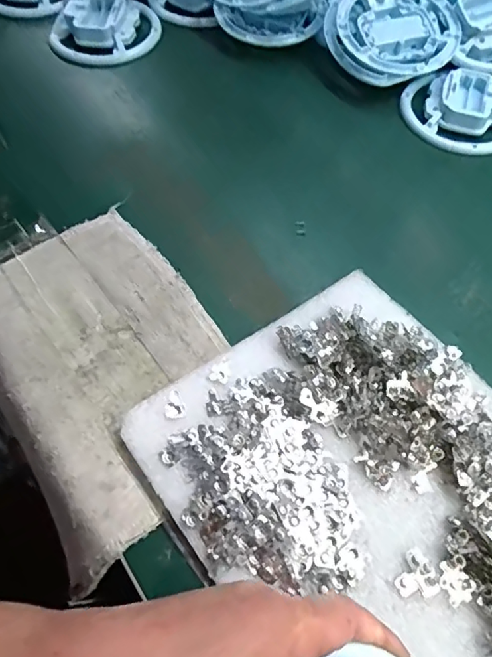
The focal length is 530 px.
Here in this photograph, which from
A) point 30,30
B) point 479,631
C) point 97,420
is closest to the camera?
point 479,631

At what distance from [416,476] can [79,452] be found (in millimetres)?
183

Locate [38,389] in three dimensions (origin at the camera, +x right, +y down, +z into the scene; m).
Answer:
(-0.122, 0.036, 0.317)

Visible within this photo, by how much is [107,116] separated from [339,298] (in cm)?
33.4

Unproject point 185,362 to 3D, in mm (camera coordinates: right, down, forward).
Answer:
(-37, 21, 327)

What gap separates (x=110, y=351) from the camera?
0.327 metres

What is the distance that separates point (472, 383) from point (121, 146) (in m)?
0.437

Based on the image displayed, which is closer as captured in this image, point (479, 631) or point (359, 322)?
point (479, 631)

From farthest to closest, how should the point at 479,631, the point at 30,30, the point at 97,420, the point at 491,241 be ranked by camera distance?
the point at 30,30 > the point at 491,241 > the point at 97,420 > the point at 479,631

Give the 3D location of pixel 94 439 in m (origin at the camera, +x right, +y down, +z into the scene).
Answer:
(-0.084, 0.062, 0.300)

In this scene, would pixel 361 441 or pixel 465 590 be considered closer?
pixel 465 590

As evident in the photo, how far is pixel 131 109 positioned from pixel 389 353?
0.362 meters

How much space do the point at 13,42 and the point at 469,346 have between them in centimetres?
52.2

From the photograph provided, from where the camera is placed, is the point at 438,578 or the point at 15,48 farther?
the point at 15,48

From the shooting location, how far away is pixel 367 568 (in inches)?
10.40

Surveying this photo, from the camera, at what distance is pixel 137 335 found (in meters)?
0.332

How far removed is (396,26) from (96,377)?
400 mm

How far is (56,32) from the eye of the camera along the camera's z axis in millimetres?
503

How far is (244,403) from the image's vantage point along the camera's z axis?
29.9 cm

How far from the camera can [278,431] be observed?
0.954ft

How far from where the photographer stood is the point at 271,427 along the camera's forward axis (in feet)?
0.954

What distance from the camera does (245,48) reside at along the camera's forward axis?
511mm

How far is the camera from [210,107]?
566 millimetres
